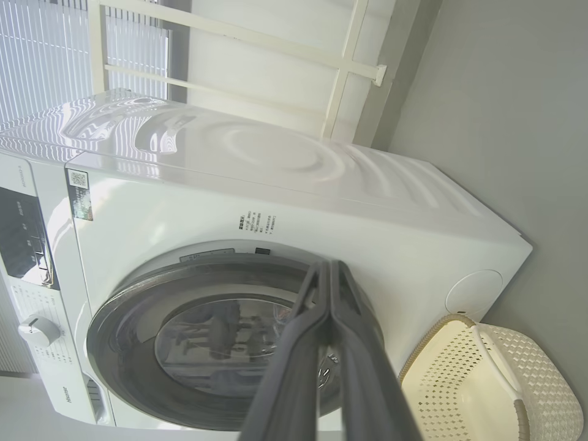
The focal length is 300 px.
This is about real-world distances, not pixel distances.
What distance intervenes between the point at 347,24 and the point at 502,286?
43.63 inches

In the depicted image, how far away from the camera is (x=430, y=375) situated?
585 mm

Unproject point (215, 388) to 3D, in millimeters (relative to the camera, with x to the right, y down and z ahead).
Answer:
(-165, 351, 611)

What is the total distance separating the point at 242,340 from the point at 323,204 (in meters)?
0.305

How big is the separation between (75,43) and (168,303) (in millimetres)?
1269

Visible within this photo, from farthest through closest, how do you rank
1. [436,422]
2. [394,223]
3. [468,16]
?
[468,16] → [436,422] → [394,223]

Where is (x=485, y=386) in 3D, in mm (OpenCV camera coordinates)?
(384, 335, 543)

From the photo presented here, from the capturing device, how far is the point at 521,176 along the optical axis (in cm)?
55.8

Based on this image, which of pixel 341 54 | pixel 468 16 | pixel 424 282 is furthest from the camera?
pixel 341 54

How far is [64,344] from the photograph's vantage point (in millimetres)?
520

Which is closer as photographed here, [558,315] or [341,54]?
[558,315]

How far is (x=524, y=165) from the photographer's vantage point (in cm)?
55.8

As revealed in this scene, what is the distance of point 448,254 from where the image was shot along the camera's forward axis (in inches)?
18.45

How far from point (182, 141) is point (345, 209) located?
30.2 cm

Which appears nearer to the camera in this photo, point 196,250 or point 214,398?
point 196,250

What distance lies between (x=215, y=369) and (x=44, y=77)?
1351 millimetres

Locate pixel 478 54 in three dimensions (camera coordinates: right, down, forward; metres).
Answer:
(0.476, -0.434, 0.763)

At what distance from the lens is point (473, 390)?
568 millimetres

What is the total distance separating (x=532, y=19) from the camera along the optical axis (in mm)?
600

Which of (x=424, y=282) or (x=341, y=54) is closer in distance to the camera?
(x=424, y=282)

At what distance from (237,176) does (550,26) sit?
2.199 ft

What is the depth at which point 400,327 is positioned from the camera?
1.784ft

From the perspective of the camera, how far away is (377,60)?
1.289 metres
